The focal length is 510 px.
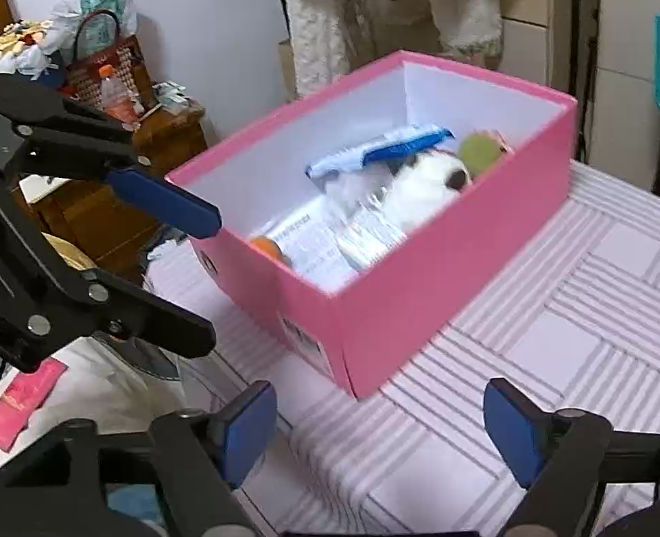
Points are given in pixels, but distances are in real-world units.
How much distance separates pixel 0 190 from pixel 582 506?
184mm

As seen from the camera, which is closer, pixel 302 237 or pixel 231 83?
pixel 302 237

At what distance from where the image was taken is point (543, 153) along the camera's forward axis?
1.165 ft

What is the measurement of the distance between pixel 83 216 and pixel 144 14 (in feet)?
1.994

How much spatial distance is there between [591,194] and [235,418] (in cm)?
43.5

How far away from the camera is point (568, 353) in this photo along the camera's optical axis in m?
0.324

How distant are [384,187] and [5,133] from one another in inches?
12.42

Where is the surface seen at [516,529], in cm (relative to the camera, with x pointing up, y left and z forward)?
(-3.5, -2.5, 5.9)

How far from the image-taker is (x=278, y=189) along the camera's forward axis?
460mm

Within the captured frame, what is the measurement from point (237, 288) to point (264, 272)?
0.085m

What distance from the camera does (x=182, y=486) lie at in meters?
0.077

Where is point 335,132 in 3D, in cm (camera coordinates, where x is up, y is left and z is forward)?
(13.0, -0.4, 47.9)

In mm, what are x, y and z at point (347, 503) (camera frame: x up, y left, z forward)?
(-141, -8, 286)

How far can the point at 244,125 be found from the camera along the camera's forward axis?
1.610 meters

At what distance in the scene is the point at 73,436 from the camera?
87mm

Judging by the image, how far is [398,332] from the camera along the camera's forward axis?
0.317 m

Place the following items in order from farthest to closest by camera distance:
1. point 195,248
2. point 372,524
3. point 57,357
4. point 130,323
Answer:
point 57,357, point 195,248, point 372,524, point 130,323

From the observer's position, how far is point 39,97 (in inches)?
7.71

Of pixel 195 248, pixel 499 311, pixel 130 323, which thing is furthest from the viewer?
pixel 195 248

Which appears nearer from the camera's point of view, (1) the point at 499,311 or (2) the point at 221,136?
(1) the point at 499,311

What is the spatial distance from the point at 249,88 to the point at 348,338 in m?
1.436

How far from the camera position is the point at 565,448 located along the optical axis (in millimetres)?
84

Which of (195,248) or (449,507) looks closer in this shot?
(449,507)
